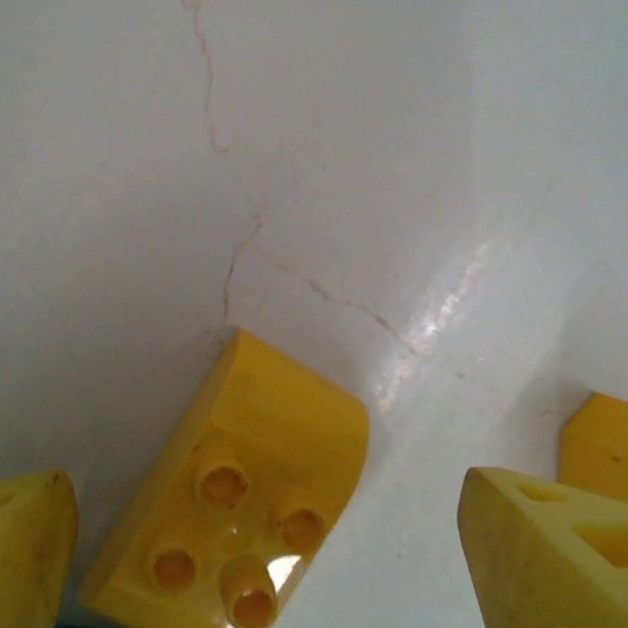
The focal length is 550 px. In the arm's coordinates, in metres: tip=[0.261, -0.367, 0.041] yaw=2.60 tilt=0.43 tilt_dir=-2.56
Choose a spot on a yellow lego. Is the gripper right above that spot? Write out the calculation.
Yellow lego: at (246, 490)
Going straight down, the gripper lands at: (264, 492)
Offset right in the picture ≈ -0.003 m
Offset up in the picture ≈ 0.002 m
Picture right, in the arm's axes = (cos(yaw), sin(yaw)) = (cos(2.60), sin(2.60)) = (-0.857, 0.516)
Picture up, in the arm's axes = (-sin(yaw), cos(yaw)) = (-0.516, -0.857)
Move = offset right × picture right + offset up × picture up = -0.003 × (-0.857, 0.516) + 0.002 × (-0.516, -0.857) = (0.002, -0.003) m
Target = tip + move = (0.261, -0.367) + (0.002, -0.003) = (0.263, -0.370) m
Length of the move = √(0.002² + (-0.003)²) = 0.004 m
Lined up (within 0.02 m)? 0.004 < 0.02, so yes
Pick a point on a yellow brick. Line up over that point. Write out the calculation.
Yellow brick: at (624, 451)
Going straight down, the gripper lands at: (264, 492)
Offset right in the picture ≈ 0.078 m
Offset up in the picture ≈ -0.001 m
Picture right, in the arm's axes = (cos(yaw), sin(yaw)) = (cos(2.60), sin(2.60)) = (-0.857, 0.516)
Picture up, in the arm's axes = (-sin(yaw), cos(yaw)) = (-0.516, -0.857)
Move = offset right × picture right + offset up × picture up = 0.078 × (-0.857, 0.516) + (-0.001) × (-0.516, -0.857) = (-0.066, 0.041) m
Target = tip + move = (0.261, -0.367) + (-0.066, 0.041) = (0.195, -0.326) m
Length of the move = √((-0.066)² + 0.041²) = 0.078 m
Lined up to begin with (within 0.02 m)? 0.078 ≥ 0.02, so no
